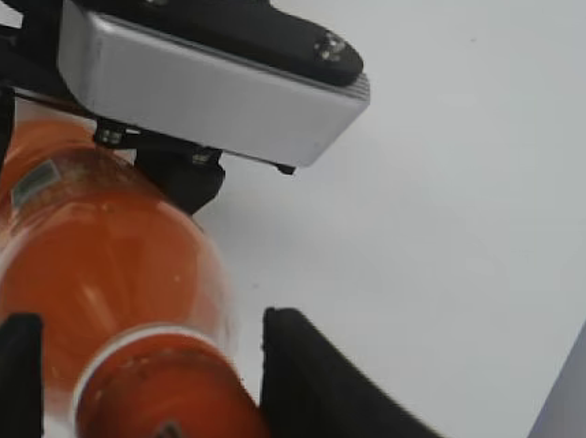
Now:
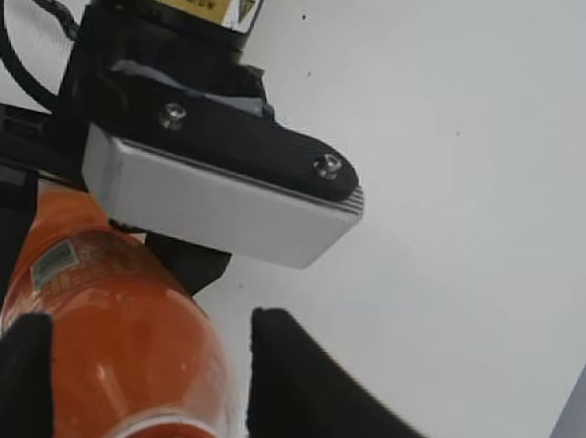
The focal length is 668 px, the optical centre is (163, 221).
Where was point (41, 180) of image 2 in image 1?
[18, 99]
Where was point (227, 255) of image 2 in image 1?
[221, 172]
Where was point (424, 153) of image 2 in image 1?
[437, 68]
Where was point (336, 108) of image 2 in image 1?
[343, 21]
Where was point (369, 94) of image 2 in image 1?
[378, 5]
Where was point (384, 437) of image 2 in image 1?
on the gripper
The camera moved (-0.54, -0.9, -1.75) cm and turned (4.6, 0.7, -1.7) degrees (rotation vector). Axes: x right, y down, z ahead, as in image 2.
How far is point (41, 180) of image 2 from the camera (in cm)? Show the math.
Same point in image 1: (18, 99)
Lens distortion: small
Without the rotation = (18, 99) rotated by (-4.6, -0.7, 1.7) degrees = (14, 149)
Parallax in y = 149 - 180 = -31 px
Pixels from centre = 149 - 221 = -72 px
Depth = (focal length × move down - pixels from centre × move ahead) / parallax = (668 × (-0.9) - (-72) × (-1.75)) / (-31) = (-601.2 - 126) / (-31) = -727.2 / (-31) = 23.5 cm
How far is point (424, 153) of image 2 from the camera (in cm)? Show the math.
Same point in image 1: (437, 68)
Lens distortion: small
Without the rotation = (437, 68) rotated by (-4.6, -0.7, 1.7) degrees = (427, 132)
Parallax in y = 132 - 153 = -21 px
Pixels from centre = 132 - 221 = -89 px
Depth = (focal length × move down - pixels from centre × move ahead) / parallax = (668 × (-0.9) - (-89) × (-1.75)) / (-21) = (-601.2 - 155.75) / (-21) = -756.95 / (-21) = 36.0 cm
